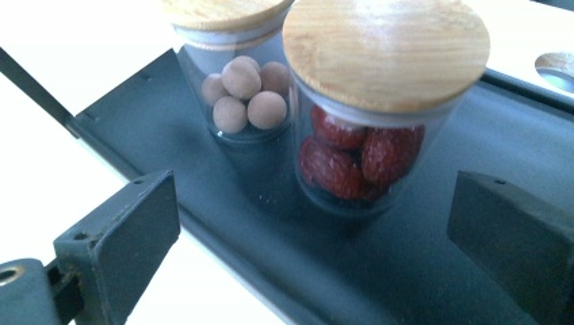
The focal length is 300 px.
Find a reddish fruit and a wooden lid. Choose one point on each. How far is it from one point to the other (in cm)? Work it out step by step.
Reddish fruit: at (391, 146), depth ~ 11.7 cm
Wooden lid: at (389, 56), depth ~ 9.1 cm
Offset in the image plane ~ 2.9 cm
Depth offset = 11.7 - 9.1 = 2.6 cm
Distance = sqrt(offset in the image plane**2 + depth offset**2) = sqrt(2.9**2 + 2.6**2) = 3.9 cm
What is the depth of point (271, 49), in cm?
12.8
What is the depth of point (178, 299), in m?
0.146
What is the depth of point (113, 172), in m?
0.189
